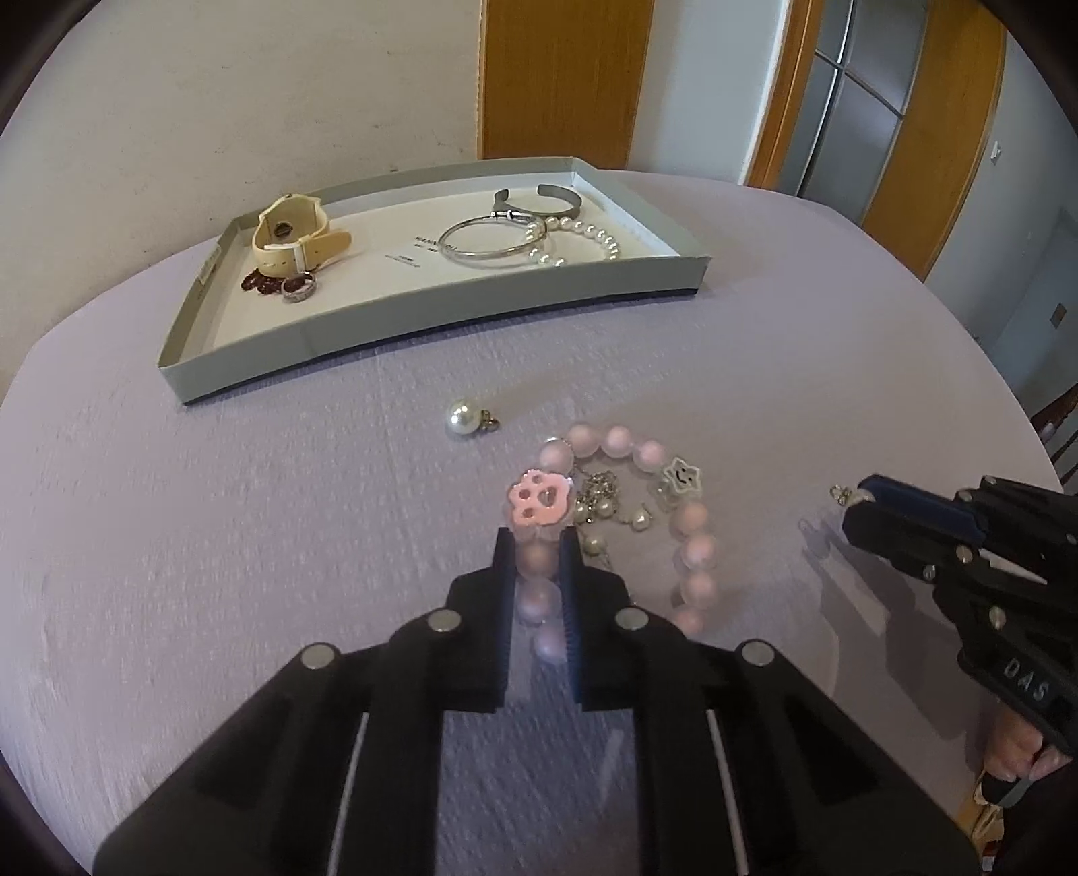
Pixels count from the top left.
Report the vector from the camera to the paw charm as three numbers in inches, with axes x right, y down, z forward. [0.0, 0.8, 5.1]
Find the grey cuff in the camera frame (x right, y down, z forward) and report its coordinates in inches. [0.1, -7.6, 11.5]
